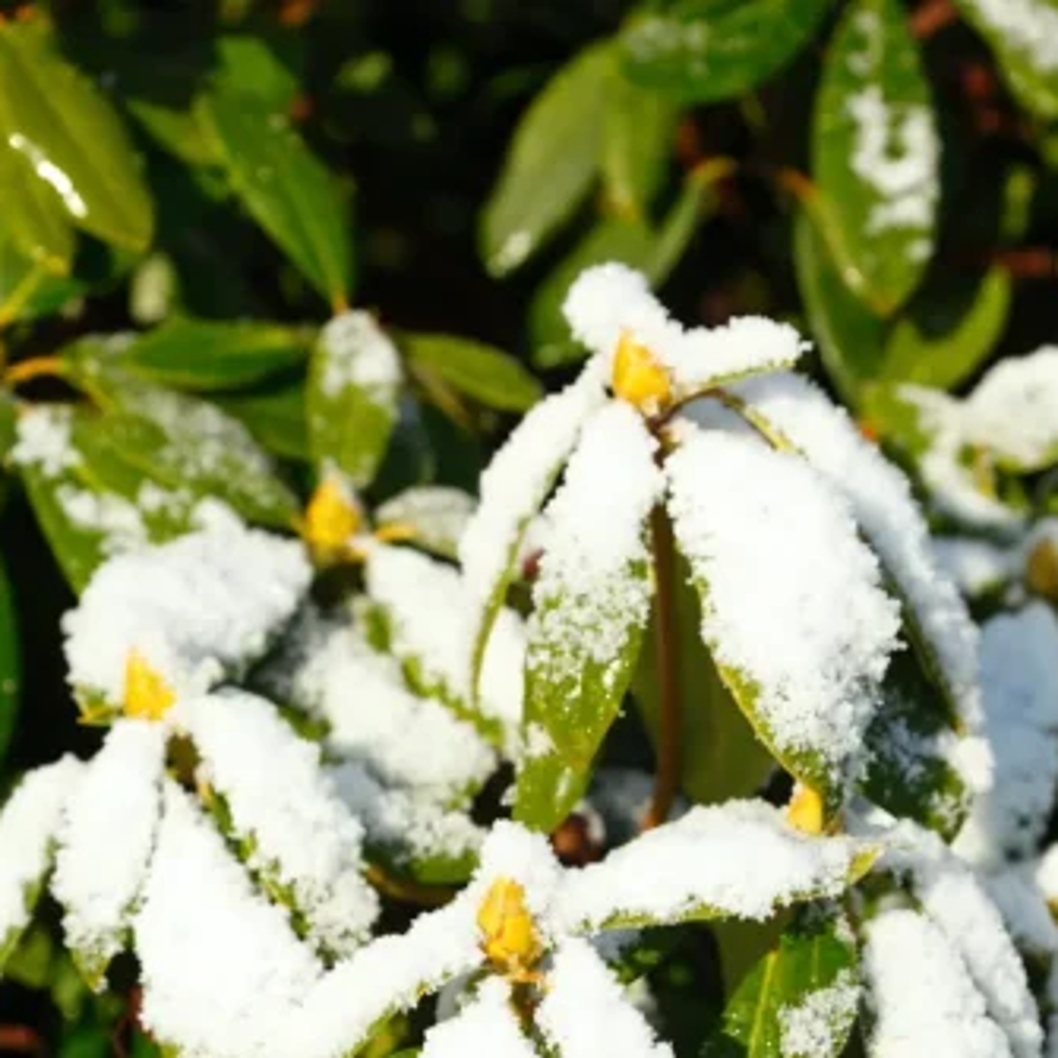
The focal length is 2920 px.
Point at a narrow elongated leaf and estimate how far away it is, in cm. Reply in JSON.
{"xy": [585, 611], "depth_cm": 57.9}
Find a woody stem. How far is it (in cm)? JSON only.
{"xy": [664, 671], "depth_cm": 62.8}
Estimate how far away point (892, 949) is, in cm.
59.5
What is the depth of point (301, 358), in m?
0.76
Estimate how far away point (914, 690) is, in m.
0.62
